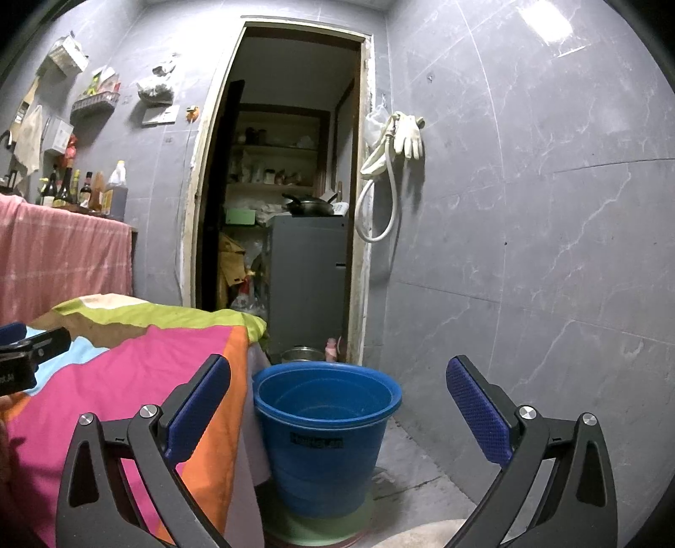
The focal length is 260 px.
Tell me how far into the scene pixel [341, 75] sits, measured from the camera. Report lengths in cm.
Roughly 158.3 cm.
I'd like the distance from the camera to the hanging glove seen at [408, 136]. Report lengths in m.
Roughly 0.791 m.
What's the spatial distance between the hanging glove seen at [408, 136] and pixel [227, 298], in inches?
Roughly 64.4 in.
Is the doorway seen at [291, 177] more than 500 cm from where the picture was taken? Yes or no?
No.
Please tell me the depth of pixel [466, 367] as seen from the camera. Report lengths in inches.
Roughly 3.8 in.
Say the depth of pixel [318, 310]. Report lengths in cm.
Roughly 143.1 cm.
